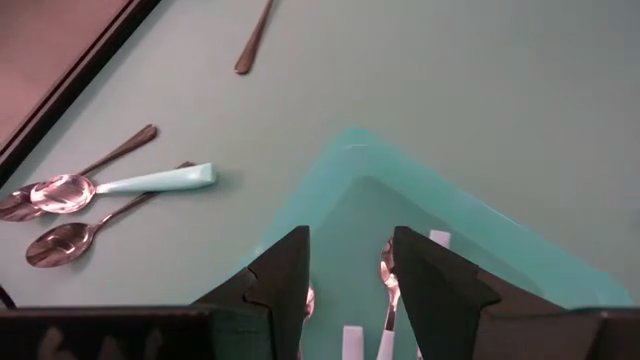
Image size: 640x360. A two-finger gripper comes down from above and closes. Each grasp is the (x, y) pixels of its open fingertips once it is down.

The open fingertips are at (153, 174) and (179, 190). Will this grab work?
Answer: No

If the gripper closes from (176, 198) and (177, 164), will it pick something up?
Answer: Yes

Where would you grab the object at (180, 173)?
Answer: [[166, 165], [166, 200]]

